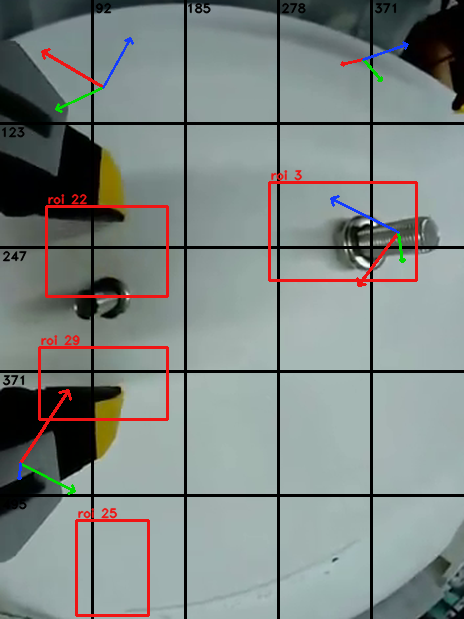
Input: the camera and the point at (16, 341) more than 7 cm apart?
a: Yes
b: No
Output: a
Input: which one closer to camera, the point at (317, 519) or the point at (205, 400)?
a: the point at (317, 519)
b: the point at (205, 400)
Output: b
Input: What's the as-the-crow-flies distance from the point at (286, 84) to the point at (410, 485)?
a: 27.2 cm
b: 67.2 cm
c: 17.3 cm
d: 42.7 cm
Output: d
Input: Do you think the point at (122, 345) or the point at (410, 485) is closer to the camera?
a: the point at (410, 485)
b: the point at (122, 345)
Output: b
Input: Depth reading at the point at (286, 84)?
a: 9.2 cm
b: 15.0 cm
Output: b
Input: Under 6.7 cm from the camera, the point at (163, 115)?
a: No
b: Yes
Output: a
